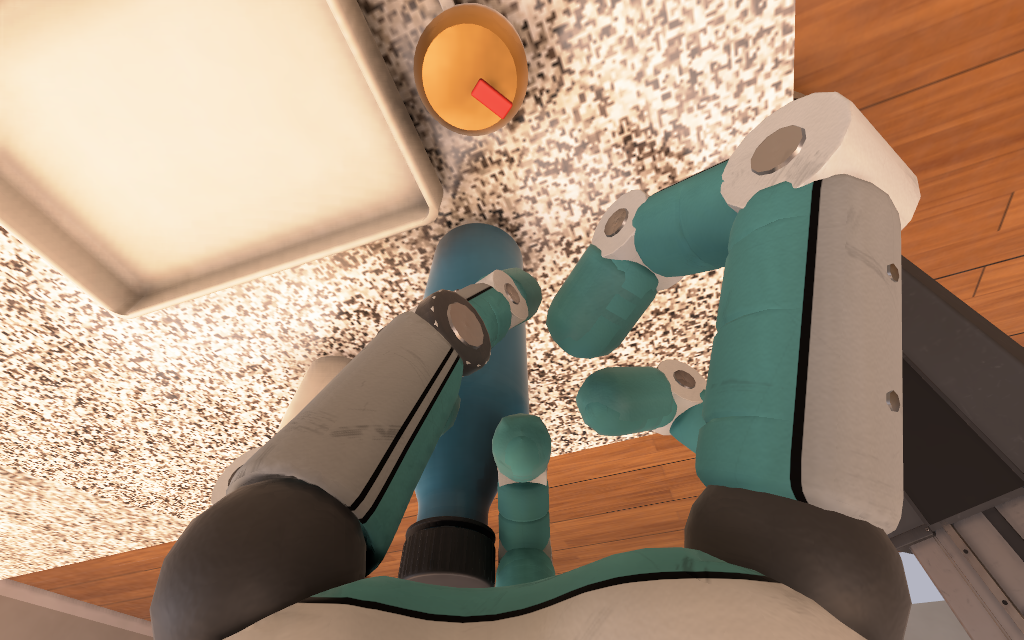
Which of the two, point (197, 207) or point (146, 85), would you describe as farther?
point (197, 207)

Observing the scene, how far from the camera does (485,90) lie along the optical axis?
0.186m

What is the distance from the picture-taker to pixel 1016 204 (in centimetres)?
126.4

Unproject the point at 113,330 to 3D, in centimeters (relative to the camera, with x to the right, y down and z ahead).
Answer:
(-31.2, 0.8, 33.1)

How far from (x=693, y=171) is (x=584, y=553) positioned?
3239 millimetres

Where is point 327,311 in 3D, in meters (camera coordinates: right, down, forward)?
(-0.140, -0.006, 0.320)

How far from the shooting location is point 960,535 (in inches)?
23.18

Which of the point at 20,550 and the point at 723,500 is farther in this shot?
the point at 20,550

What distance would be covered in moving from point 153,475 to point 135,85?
44.4cm

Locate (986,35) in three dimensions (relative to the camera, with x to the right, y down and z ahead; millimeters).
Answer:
(1108, -665, 987)

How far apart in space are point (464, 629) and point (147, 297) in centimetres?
35.8

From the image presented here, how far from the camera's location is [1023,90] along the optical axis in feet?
3.489

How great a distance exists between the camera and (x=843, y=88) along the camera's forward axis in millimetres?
1059

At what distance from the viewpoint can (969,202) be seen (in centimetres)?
125.9

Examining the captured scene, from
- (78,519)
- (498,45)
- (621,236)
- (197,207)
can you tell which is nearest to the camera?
(621,236)

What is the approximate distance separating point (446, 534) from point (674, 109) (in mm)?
232

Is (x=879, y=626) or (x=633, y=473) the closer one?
(x=879, y=626)

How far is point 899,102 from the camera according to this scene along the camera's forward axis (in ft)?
3.544

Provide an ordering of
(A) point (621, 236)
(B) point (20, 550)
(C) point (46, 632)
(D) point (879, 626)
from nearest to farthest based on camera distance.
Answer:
(D) point (879, 626) < (A) point (621, 236) < (B) point (20, 550) < (C) point (46, 632)

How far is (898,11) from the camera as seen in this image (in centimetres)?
95.7

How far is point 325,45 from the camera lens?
20.5 cm

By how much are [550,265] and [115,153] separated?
262 millimetres
